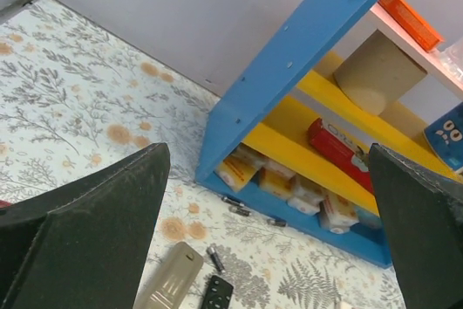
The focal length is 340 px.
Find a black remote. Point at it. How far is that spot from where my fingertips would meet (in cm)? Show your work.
Where the fingertips would meet: at (269, 152), depth ≈ 14.9 cm
Black remote: at (215, 300), depth ≈ 47.2 cm
Forward = object depth - fingertip depth = 47.2 - 14.9 = 32.3 cm
Right of the fingertips ≈ -7.7 cm
Down from the fingertips ≈ 24.5 cm
Total distance = √(forward² + right² + down²) = √(32.3² + (-7.7)² + 24.5²) = 41.3 cm
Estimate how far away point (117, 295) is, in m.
0.103
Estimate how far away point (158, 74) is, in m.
0.733
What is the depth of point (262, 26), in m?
0.731
